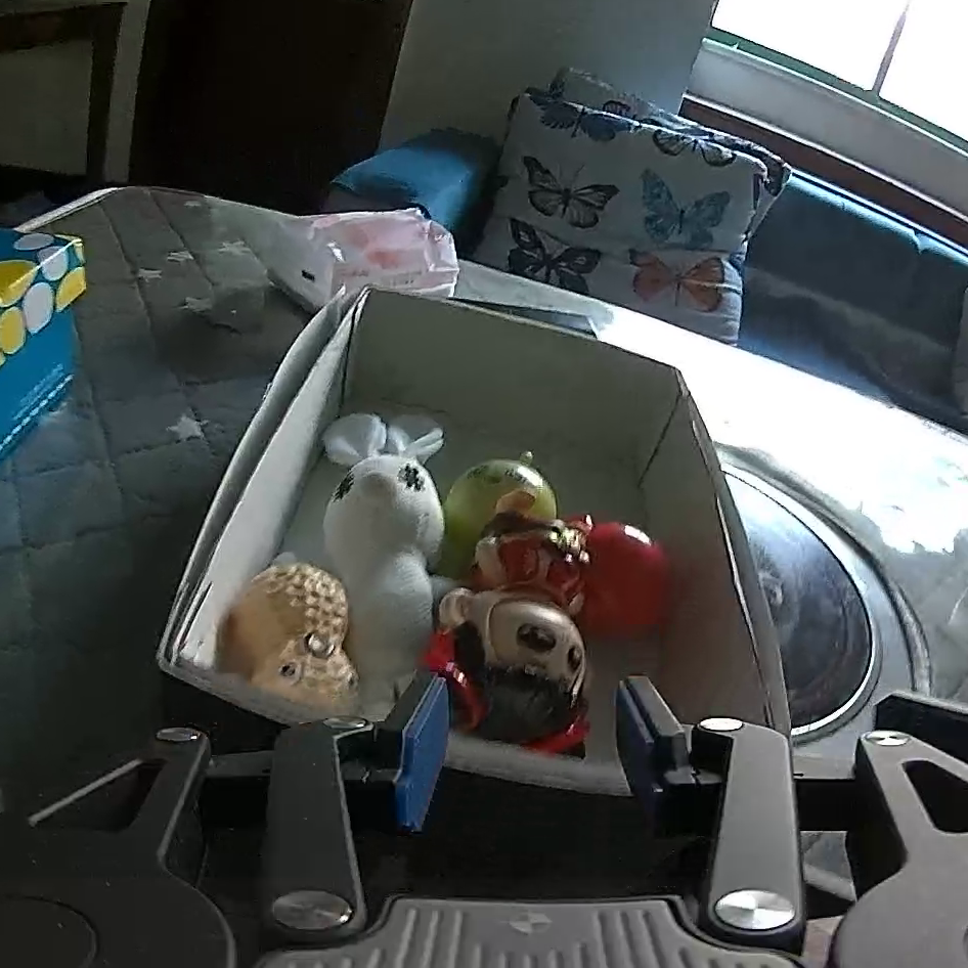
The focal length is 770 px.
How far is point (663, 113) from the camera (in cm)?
168.6
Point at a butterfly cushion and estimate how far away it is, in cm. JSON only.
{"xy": [619, 209], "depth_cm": 160.6}
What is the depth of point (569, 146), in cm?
159.0
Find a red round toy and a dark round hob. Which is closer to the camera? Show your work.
Red round toy: at (624, 572), depth ≈ 30.8 cm
Dark round hob: at (824, 608), depth ≈ 41.6 cm
Compare the depths: 30.8 < 41.6
Closer to the camera: red round toy
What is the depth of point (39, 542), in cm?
29.2
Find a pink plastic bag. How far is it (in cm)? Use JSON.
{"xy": [381, 256], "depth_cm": 51.1}
